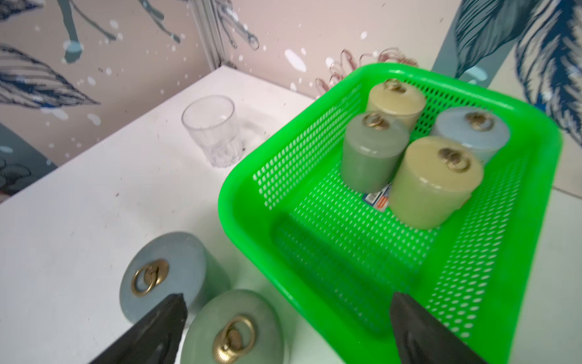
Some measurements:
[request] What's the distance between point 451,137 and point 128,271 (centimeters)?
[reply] 38.3cm
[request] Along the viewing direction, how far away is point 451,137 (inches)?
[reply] 10.9in
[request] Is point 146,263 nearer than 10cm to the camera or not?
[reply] Nope
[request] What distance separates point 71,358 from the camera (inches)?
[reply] 9.2in
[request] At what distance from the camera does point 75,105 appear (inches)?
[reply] 17.2in
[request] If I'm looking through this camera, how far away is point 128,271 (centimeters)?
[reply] 19.7cm
